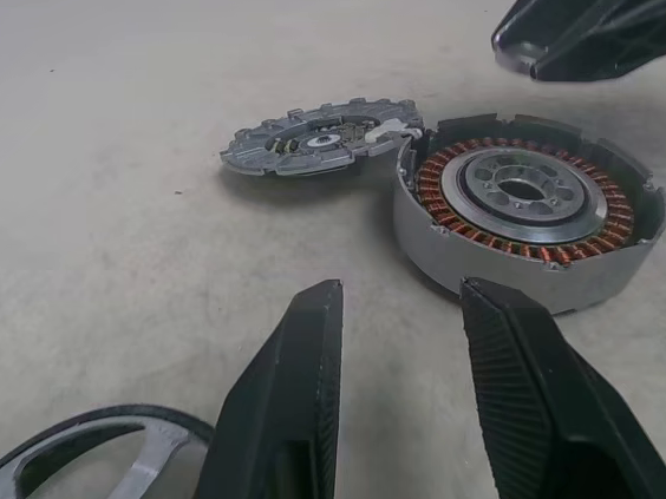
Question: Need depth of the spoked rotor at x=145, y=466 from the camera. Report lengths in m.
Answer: 0.108 m

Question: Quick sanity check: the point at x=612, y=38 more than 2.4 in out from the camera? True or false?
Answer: True

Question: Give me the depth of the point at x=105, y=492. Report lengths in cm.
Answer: 10.4 cm

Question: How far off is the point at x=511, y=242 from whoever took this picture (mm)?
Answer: 133 mm

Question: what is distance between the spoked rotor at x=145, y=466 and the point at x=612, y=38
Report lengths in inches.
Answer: 6.0 in

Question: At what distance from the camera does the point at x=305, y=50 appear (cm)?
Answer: 29.4 cm

